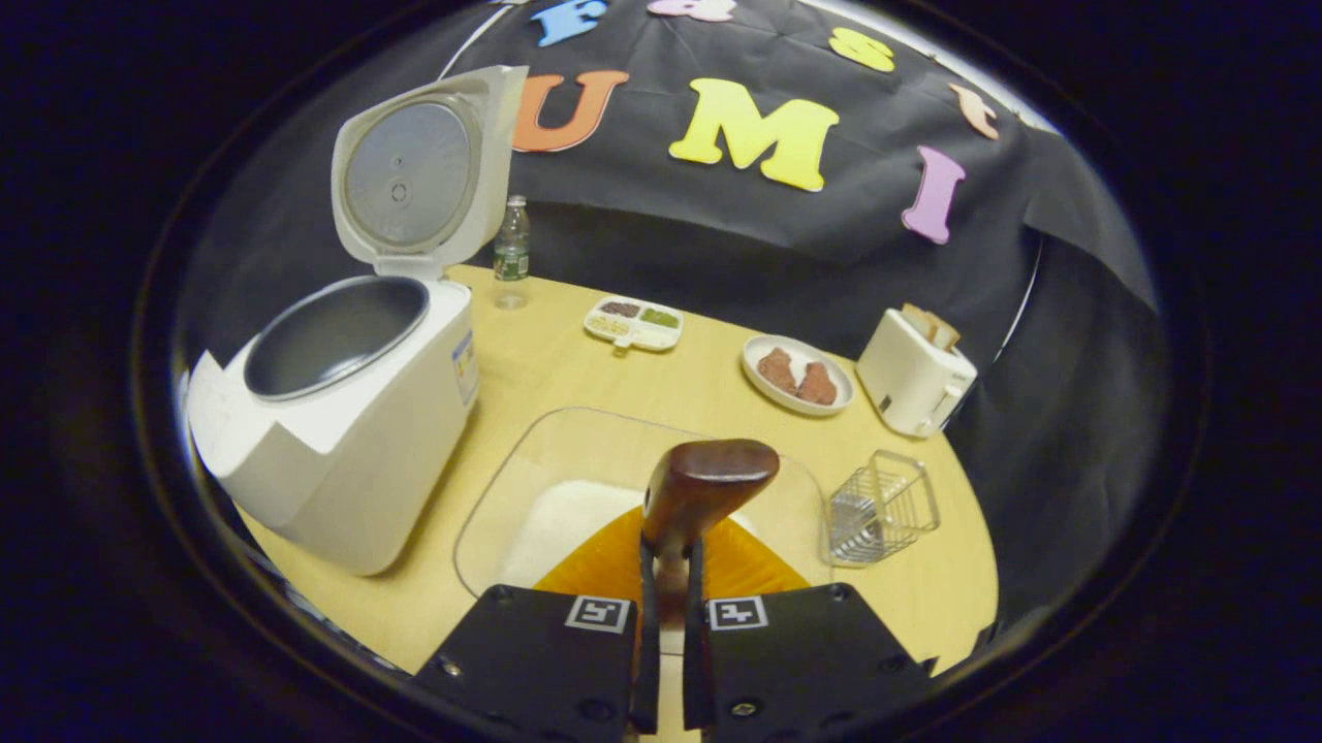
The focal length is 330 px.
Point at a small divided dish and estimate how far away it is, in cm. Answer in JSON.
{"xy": [626, 321], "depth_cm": 55.5}
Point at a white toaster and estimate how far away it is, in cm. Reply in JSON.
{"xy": [915, 375], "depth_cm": 40.6}
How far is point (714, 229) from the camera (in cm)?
66.4
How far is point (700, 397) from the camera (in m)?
0.434
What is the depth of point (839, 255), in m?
0.658
